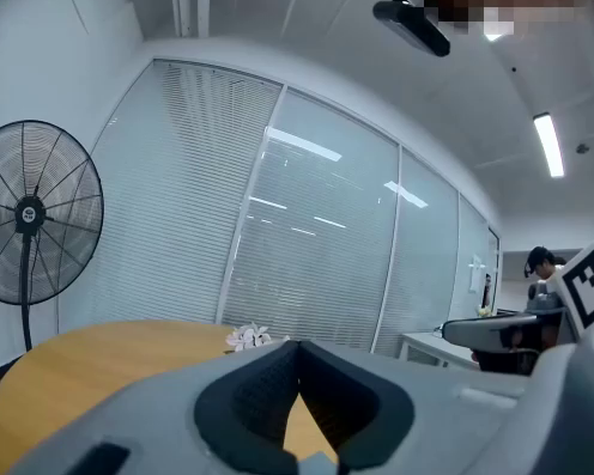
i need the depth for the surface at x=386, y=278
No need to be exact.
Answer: about 49 inches
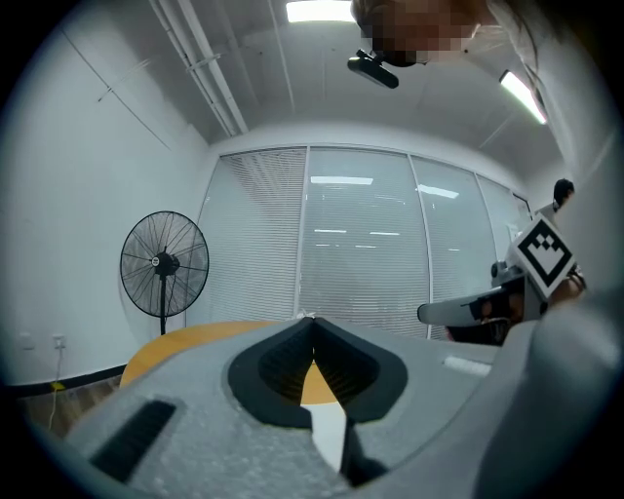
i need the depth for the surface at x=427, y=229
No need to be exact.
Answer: about 43 inches
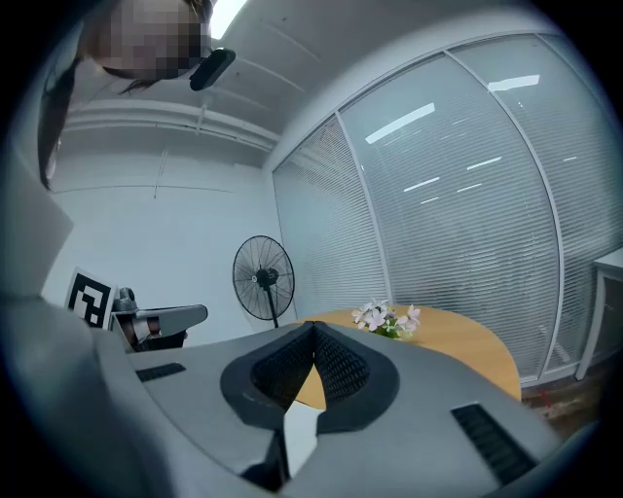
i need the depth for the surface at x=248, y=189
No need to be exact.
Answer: about 68 inches
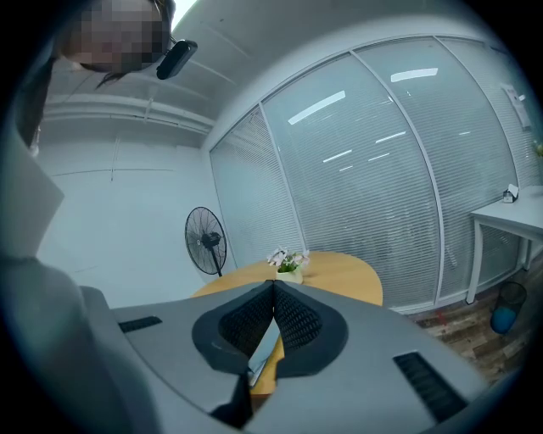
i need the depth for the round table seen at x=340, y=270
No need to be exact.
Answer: about 22 inches
